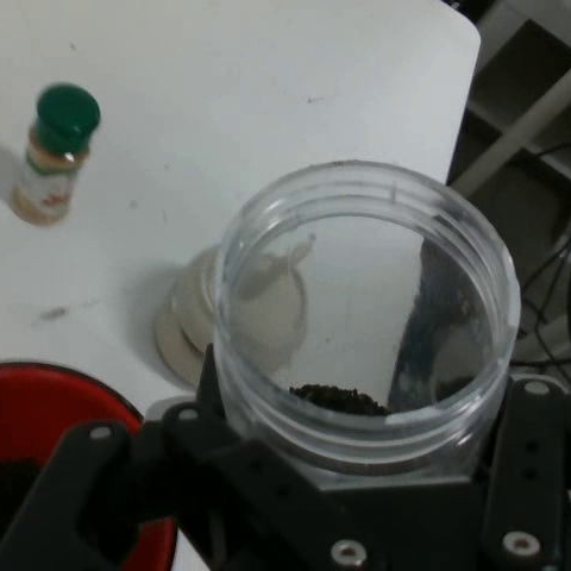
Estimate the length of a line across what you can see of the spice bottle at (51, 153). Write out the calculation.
True size ≈ 3.3 cm
Edge pixels: (27, 146), (83, 162)
Apparent size = √((83 - 27)² + (162 - 146)²) = 58 px
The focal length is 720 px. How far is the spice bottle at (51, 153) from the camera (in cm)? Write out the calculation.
Depth = focal length × true size / apparent size = 720 × 3.3 / 58 = 41.0 cm
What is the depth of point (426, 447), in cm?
14.4
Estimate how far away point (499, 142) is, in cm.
124.3
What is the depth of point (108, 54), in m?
0.575
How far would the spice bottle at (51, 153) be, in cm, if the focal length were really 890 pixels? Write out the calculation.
Depth = focal length × true size / apparent size = 890 × 3.3 / 58 = 50.6 cm
